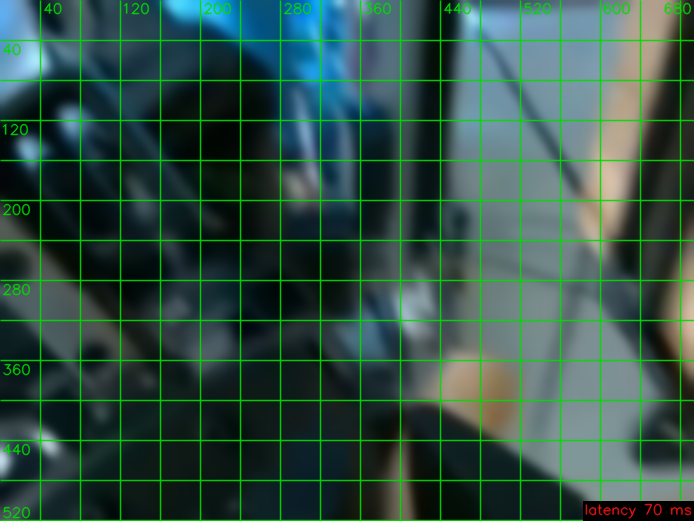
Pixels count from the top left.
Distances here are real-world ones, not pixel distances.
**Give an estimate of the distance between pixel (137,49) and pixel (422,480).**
Approximately 236 mm

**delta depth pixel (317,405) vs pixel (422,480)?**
Approximately 30 mm

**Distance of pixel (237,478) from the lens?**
Approximately 122 mm

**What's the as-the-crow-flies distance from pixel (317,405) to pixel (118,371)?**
Approximately 34 mm

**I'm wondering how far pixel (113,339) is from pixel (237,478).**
Approximately 30 mm

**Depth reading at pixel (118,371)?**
Approximately 129 mm

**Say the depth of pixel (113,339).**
Approximately 125 mm

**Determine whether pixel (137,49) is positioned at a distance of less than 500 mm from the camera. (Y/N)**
Y

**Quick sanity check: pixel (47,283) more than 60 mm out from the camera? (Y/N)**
Y

